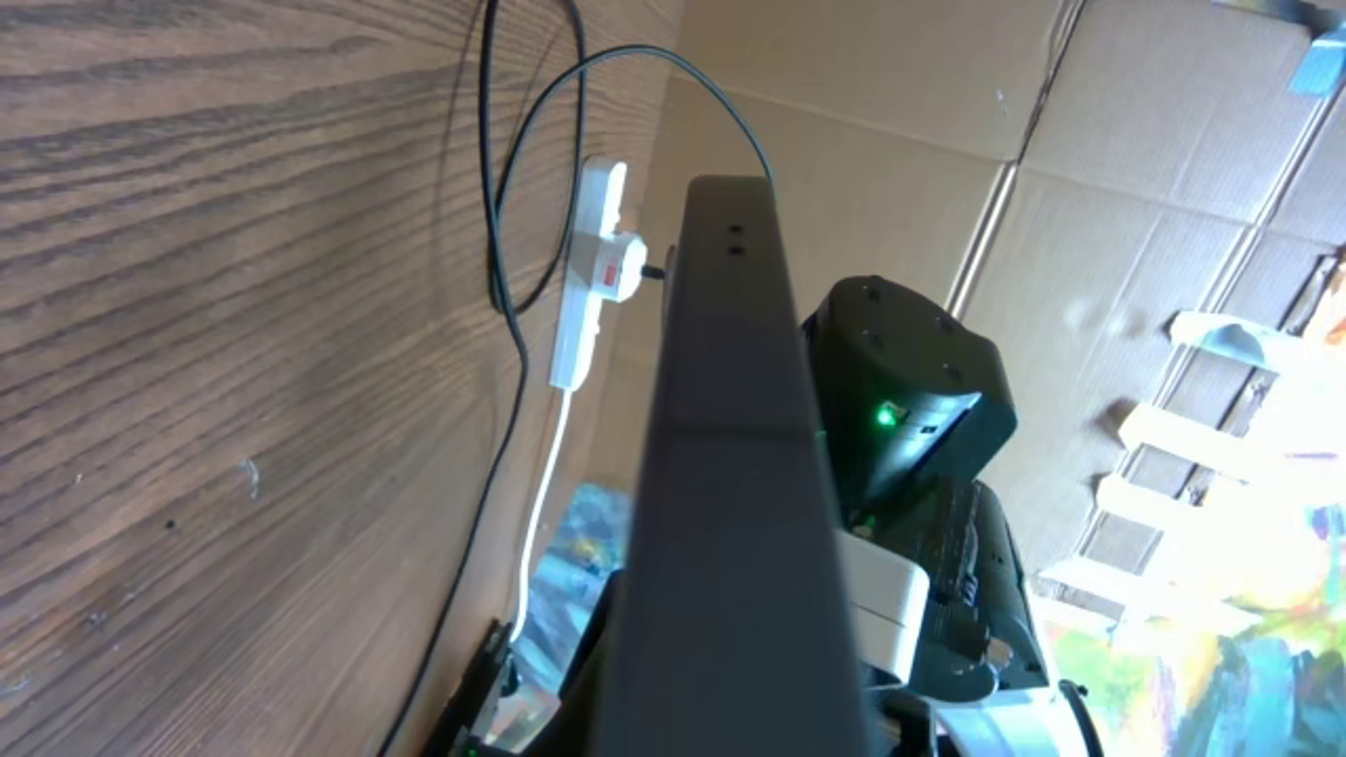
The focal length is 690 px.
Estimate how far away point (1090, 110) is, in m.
0.82
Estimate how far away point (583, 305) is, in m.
0.59
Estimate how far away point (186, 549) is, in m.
0.20
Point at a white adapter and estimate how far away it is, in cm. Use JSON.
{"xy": [604, 251], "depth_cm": 55.8}
